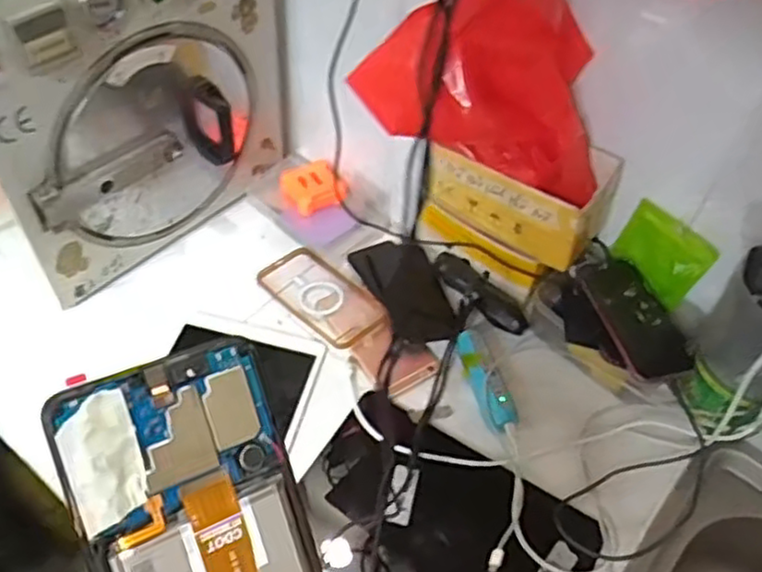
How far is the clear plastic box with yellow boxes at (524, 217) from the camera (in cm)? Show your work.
Endpoints: (424, 216), (606, 216)
True size: about 21.0 cm
Apparent size = 606 - 424 = 182 px
Focal length: about 700 px
Distance from the camera = focal length * true size / apparent size = 700 * 21.0 / 182 = 80.8 cm
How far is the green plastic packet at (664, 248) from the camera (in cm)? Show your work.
Endpoints: (627, 222), (697, 282)
True size: about 10.0 cm
Apparent size = sqrt((697 - 627)^2 + (282 - 222)^2) = 92 px
Distance from the camera = focal length * true size / apparent size = 700 * 10.0 / 92 = 76.1 cm
